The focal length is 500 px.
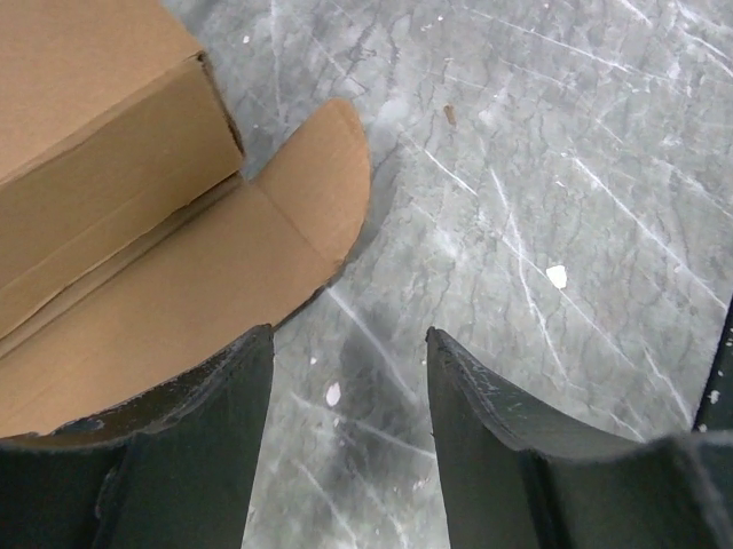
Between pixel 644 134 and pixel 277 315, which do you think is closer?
pixel 277 315

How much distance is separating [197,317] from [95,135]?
0.078 meters

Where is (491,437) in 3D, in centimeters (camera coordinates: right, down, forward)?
(1.8, 2.4, 7.1)

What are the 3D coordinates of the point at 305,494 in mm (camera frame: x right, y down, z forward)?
(-23, 82, 182)

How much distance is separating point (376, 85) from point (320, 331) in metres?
0.120

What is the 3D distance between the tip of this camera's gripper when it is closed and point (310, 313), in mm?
55

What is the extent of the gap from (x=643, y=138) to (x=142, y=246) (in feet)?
0.756

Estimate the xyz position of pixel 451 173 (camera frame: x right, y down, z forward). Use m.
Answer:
(0.038, -0.045, 0.222)

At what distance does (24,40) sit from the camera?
0.150 metres

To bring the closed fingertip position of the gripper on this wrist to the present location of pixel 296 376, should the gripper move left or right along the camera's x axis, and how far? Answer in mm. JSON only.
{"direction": "left", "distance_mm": 23}

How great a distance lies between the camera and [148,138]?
15.8cm

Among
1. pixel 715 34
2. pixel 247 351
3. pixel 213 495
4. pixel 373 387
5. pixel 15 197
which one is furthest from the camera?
pixel 715 34

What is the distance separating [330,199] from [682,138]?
172 millimetres

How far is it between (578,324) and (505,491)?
15.8 centimetres

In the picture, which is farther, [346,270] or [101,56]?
[346,270]

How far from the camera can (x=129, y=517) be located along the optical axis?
0.198ft

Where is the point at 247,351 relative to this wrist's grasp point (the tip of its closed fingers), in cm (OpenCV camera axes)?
(-2.3, 0.0, -3.3)

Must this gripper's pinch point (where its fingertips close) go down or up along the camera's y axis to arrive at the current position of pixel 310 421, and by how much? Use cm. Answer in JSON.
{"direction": "down", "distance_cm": 3.8}

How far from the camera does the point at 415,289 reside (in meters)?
0.206

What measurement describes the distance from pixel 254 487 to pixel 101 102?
0.139 metres

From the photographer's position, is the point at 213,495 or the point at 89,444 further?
the point at 213,495

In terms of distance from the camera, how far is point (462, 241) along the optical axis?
0.699 feet

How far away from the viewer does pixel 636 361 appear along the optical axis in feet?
0.661

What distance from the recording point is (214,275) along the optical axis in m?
0.200

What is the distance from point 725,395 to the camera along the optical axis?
0.652 feet

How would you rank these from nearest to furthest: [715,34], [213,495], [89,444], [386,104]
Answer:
[89,444]
[213,495]
[386,104]
[715,34]

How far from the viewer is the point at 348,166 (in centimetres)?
19.7
